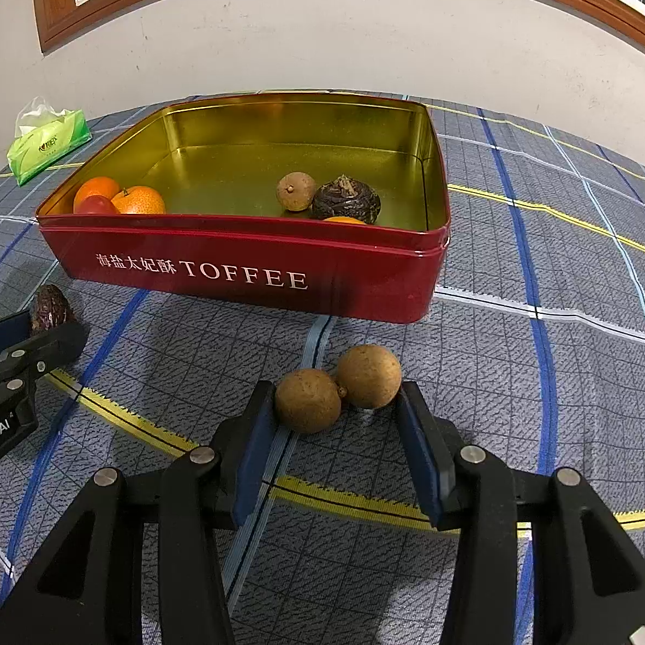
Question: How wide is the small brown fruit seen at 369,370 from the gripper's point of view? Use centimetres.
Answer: approximately 2.3 cm

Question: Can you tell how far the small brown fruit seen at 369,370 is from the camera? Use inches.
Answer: approximately 4.4 in

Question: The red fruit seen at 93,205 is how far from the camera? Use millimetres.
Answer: approximately 144 mm

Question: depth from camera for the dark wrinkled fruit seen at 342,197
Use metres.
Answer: approximately 0.175 m

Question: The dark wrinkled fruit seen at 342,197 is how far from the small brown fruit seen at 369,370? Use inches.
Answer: approximately 4.0 in

